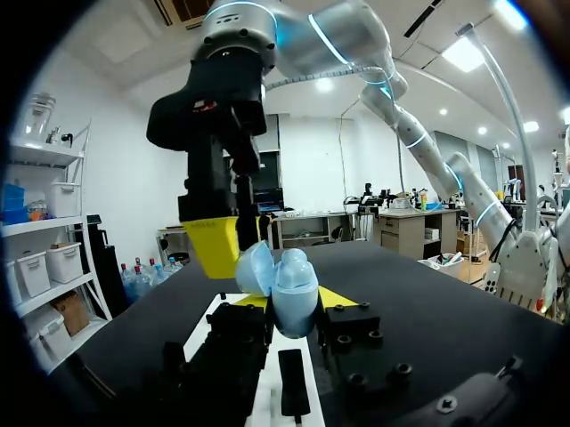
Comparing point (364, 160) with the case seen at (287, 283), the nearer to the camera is the case seen at (287, 283).
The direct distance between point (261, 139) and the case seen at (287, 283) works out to 304 centimetres.
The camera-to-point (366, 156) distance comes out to 268 centimetres.
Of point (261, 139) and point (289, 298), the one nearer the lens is point (289, 298).
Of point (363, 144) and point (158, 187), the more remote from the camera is point (363, 144).
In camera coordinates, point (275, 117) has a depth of 276 centimetres.
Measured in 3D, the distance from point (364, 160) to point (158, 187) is 316 centimetres.
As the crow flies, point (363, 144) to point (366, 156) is 20 centimetres.
